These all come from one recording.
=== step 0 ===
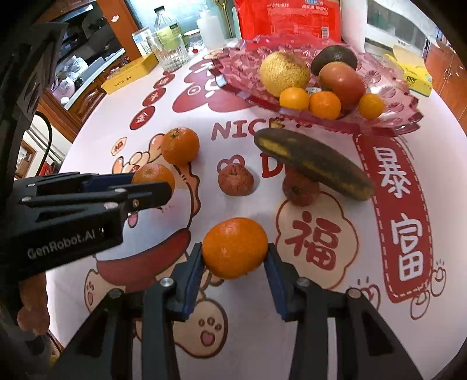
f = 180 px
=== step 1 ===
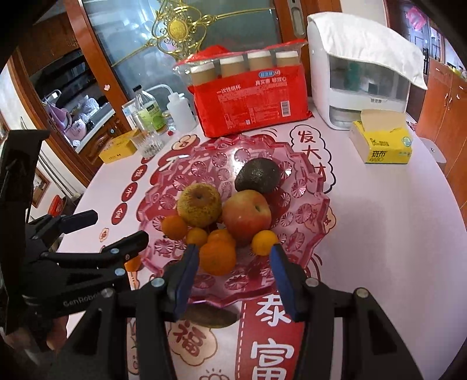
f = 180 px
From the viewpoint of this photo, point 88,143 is 103.1 cm away.
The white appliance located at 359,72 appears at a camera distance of 23.1 cm.
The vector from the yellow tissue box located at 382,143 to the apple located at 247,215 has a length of 30.6 cm.
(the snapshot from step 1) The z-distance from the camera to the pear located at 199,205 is 24.8 cm.
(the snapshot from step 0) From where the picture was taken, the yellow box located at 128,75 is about 36.1 cm away.
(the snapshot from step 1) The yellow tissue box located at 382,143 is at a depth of 24.7 cm.
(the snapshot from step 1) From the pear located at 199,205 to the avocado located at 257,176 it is 9.2 cm.
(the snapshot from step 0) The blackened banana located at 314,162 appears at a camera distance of 11.7 cm.
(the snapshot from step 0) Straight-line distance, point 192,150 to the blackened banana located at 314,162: 12.3 cm.
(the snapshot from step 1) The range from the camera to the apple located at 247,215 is 22.2 cm.
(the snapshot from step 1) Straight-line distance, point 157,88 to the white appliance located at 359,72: 58.8 cm.
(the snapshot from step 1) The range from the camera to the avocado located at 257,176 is 25.1 cm.
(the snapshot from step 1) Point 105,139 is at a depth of 120.1 cm.
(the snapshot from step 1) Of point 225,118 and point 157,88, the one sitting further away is point 157,88.
